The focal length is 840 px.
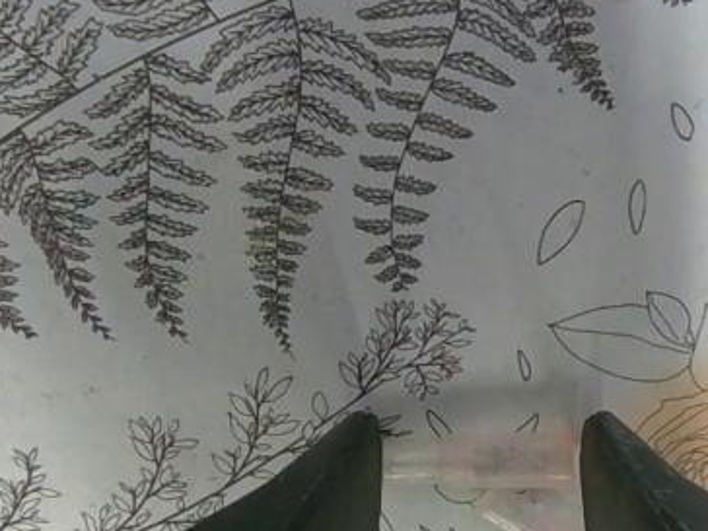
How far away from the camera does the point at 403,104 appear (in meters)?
0.14

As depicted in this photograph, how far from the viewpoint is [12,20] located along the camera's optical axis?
0.14 m

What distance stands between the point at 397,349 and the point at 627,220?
0.147 feet

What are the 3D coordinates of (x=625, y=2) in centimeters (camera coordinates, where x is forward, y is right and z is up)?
(12.8, 4.2, 4.0)

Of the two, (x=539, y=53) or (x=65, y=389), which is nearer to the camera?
(x=539, y=53)

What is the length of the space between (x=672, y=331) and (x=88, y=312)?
0.10 meters

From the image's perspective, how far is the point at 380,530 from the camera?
0.511 ft

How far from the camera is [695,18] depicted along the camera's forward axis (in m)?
0.13

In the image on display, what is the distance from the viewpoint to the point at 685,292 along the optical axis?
0.453ft

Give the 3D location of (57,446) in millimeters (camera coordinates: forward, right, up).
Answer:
(157, -52, -32)

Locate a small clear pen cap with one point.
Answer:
(479, 456)

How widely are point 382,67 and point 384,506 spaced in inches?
3.07

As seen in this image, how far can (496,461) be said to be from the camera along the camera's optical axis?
0.15 metres

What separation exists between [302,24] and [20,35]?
4.3 cm

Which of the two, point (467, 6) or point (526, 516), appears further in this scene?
point (526, 516)

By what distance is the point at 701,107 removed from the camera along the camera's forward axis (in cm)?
13.0

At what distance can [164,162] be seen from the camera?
0.14m
